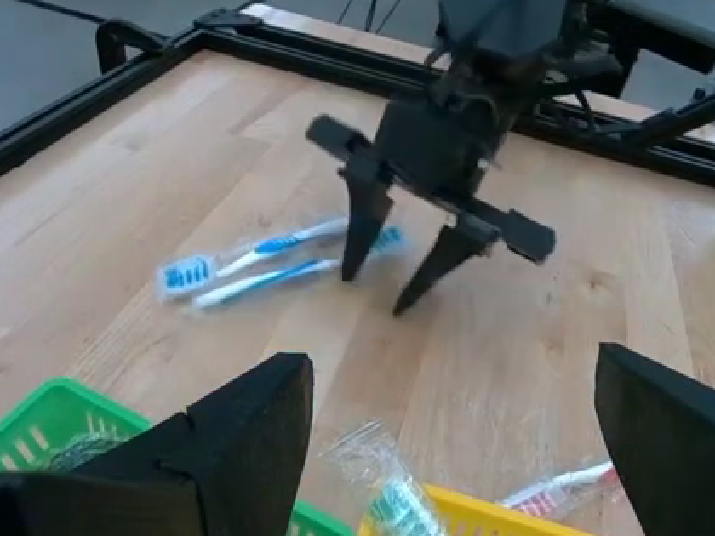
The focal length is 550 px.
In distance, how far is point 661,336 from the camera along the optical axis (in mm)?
388

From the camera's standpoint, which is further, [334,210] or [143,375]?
[334,210]

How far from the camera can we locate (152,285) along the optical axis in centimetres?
37.4

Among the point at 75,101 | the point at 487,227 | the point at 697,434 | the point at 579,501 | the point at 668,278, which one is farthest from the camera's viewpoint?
the point at 75,101

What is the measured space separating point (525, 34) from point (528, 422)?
0.712 feet

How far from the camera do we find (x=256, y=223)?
16.98 inches

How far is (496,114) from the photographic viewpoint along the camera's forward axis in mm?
330

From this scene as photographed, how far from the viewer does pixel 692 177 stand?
1.836 ft

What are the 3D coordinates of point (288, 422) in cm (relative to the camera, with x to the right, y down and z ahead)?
(-1.1, 2.5, 8.9)

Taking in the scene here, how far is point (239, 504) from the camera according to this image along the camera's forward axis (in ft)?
0.233

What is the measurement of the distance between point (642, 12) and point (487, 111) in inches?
26.34

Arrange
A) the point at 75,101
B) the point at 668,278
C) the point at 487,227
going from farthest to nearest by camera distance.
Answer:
1. the point at 75,101
2. the point at 668,278
3. the point at 487,227

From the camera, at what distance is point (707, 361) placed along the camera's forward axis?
373 mm

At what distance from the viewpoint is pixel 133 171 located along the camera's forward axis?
46.3cm

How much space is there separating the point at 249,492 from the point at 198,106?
0.531m

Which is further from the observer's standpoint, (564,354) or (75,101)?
(75,101)

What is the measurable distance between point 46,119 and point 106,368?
26.2 cm

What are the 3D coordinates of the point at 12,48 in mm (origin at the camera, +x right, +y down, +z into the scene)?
(-1448, -927, 2421)

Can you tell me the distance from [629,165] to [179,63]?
500 mm

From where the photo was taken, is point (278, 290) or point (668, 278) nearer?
point (278, 290)

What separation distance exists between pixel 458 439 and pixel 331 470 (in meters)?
0.074

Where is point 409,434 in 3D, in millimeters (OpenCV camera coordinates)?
(30, 94, 310)

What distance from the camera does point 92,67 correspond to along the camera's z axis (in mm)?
2375
